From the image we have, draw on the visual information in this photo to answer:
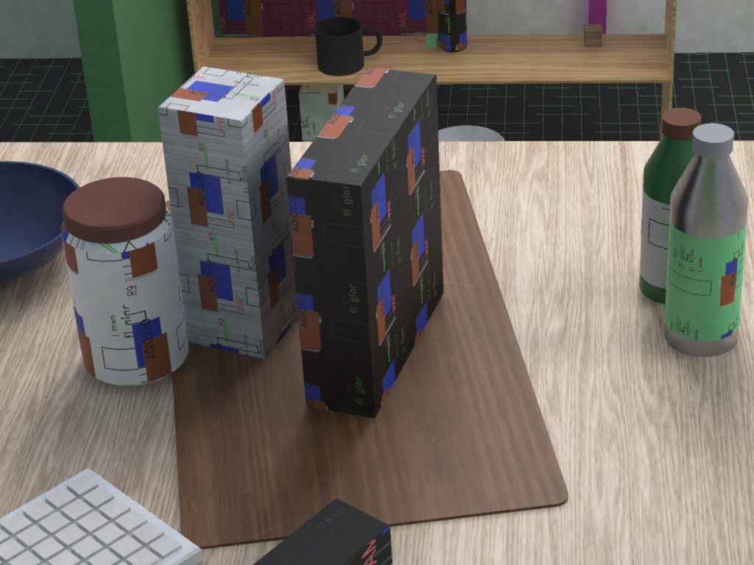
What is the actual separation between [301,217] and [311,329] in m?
0.10

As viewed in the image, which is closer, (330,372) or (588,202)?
(330,372)

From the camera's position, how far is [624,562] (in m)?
1.23

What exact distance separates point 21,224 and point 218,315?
0.28m

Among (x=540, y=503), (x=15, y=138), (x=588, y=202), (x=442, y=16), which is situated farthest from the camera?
(x=15, y=138)

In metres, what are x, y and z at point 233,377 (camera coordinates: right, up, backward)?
(-0.112, -0.074, -1.427)

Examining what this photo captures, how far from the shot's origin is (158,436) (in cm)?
137.2

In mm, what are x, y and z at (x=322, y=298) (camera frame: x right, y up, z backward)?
(-40, -12, -1327)

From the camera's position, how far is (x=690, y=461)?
51.85 inches

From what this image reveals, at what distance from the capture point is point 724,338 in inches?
55.81

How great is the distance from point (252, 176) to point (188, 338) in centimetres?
17.4

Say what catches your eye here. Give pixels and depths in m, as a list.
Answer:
- jar [124,281]: 1.363 m

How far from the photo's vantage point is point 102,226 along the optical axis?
134.2 centimetres

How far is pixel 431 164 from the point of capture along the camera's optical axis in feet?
4.67

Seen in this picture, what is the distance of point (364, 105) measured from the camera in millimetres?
1362

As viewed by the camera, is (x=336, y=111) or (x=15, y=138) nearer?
(x=336, y=111)

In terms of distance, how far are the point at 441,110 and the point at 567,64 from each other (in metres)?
0.45

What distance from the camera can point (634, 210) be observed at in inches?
63.51
